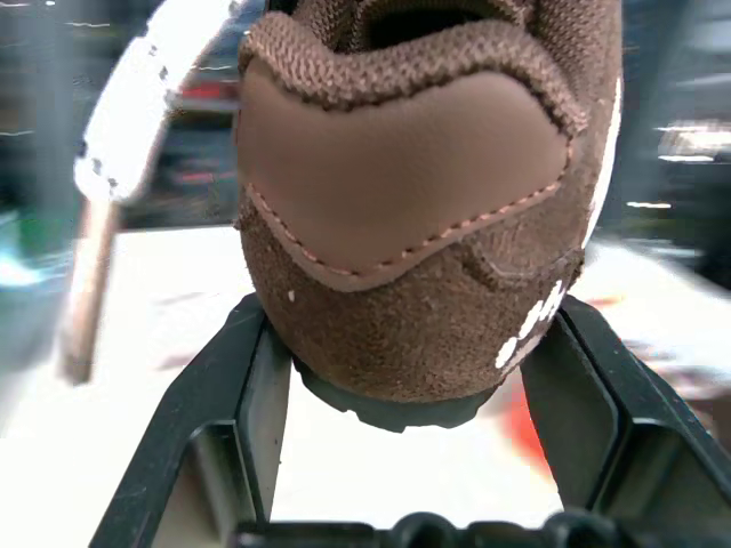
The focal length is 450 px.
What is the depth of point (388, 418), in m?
0.08
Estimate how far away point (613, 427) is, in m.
0.06
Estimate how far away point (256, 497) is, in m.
0.07
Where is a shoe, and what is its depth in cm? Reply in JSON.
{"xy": [425, 142], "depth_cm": 5.5}
